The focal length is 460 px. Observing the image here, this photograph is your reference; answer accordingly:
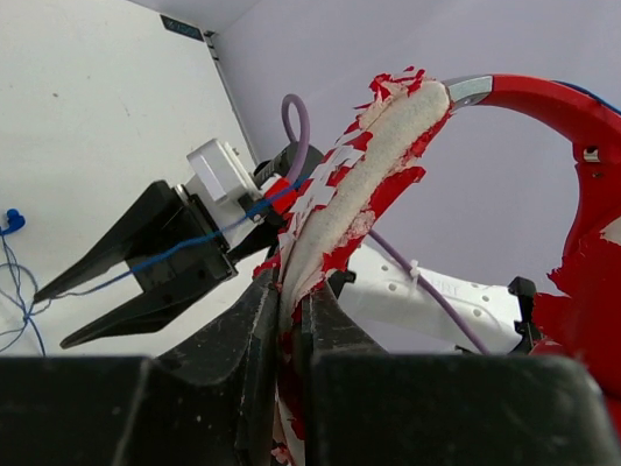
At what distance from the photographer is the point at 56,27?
0.649m

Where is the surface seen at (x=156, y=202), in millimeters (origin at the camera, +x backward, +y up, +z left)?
(-319, 22, 107)

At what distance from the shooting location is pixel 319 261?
11.8 centimetres

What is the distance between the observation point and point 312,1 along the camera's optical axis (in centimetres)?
89.9

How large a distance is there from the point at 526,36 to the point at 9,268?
79.5cm

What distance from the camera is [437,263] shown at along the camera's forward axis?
2.800 feet

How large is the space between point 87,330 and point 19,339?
0.690ft

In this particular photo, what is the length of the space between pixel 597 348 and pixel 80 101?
0.676 metres

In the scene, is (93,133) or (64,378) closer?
(64,378)

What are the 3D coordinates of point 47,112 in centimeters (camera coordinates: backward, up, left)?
(-58.7, 15.7, 34.2)

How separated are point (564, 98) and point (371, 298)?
30.9 cm

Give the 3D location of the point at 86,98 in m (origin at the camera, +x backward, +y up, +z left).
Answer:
(-0.648, 0.193, 0.320)

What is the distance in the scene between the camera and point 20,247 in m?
0.501

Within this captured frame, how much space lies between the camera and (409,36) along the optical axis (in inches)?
32.23

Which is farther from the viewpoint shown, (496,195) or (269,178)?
(496,195)

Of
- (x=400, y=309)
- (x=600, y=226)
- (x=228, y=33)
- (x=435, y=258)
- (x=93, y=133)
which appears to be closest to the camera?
(x=600, y=226)

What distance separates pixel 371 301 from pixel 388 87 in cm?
33.1

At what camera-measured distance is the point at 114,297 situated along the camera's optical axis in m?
0.573

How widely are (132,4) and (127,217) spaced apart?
25.58 inches

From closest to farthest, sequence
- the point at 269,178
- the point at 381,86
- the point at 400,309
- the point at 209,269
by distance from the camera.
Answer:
the point at 381,86, the point at 209,269, the point at 269,178, the point at 400,309

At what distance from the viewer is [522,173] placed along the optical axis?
2.488 ft

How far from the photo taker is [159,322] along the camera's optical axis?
0.363 metres

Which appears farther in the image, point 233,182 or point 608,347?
point 233,182
